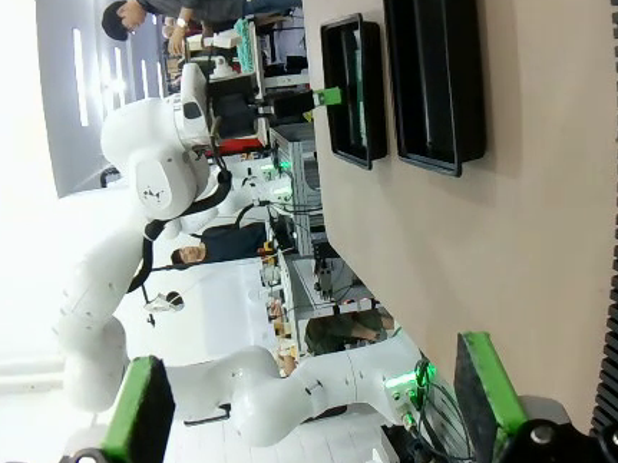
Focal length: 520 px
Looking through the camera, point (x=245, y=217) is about 347.9 cm away.
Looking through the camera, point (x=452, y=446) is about 89.9 cm away.
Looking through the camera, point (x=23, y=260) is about 417.3 cm away.
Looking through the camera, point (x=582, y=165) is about 26.9 cm away.
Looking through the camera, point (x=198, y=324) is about 289.0 cm away.
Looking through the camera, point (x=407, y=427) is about 102.4 cm away.
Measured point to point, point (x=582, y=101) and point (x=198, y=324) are 281.3 cm apart.
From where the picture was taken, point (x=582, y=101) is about 25.8 cm away.
